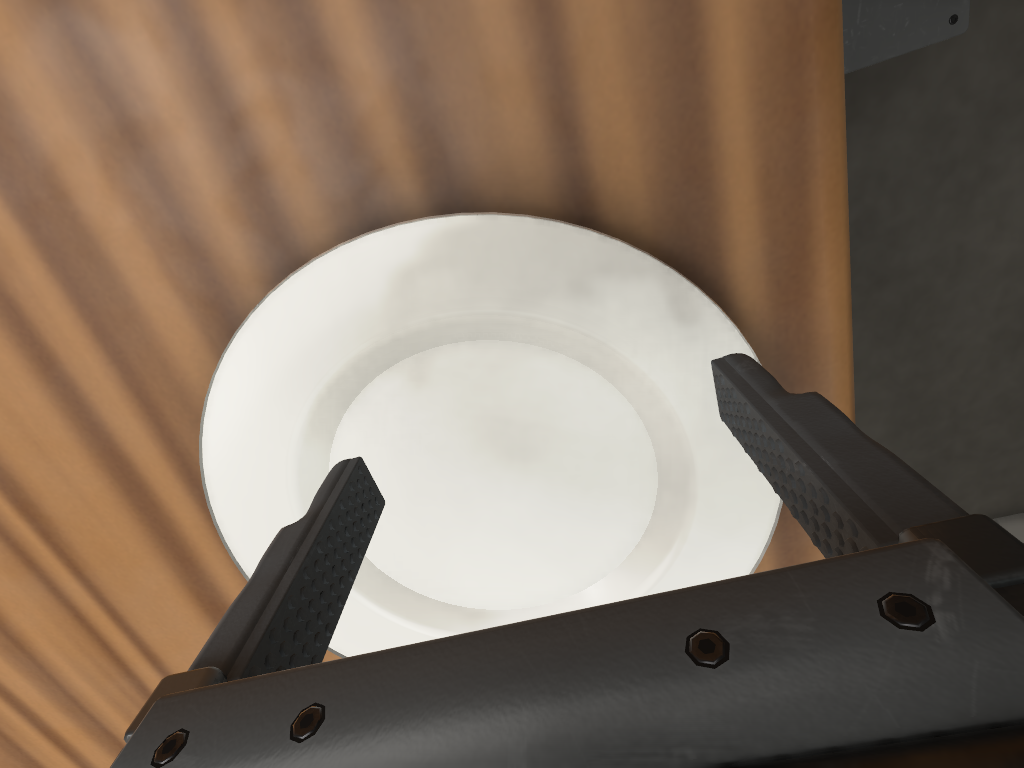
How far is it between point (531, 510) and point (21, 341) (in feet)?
0.725

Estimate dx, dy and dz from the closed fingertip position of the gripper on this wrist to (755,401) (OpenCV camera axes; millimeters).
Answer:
(50, -12, -37)

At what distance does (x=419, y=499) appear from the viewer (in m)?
0.221

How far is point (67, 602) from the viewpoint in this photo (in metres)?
0.260

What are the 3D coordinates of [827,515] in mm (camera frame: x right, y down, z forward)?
(57, 24, 89)

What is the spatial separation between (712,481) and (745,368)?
87 mm

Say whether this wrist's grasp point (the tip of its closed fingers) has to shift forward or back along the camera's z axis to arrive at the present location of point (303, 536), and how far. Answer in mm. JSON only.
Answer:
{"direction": "back", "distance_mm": 29}

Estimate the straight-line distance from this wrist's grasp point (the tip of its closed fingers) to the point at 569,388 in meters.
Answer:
0.048

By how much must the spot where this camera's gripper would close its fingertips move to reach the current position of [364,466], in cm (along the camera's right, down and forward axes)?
(-5.5, 1.0, 0.4)

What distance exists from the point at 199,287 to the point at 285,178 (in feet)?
0.183

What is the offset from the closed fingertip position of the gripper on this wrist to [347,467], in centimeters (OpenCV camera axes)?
(-5.9, 1.0, -0.1)

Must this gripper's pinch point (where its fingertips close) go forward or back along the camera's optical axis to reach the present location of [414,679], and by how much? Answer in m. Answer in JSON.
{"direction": "back", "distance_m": 0.090}

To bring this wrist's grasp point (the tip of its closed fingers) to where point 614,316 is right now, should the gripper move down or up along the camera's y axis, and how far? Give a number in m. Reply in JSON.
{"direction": "up", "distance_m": 0.040}

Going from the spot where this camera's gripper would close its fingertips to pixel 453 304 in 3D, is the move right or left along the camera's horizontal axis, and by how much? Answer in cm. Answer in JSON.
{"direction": "left", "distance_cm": 2.8}

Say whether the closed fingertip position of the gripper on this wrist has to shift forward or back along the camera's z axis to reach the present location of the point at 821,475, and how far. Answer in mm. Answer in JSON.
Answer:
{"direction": "back", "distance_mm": 64}

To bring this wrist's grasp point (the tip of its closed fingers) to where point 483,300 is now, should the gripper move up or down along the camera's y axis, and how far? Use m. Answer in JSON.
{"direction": "up", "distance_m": 0.046}

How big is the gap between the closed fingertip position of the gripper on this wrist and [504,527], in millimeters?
89

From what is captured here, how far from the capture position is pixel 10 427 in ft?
0.705

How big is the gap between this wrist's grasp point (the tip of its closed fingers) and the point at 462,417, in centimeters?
5.6

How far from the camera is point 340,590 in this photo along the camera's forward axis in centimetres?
12.7
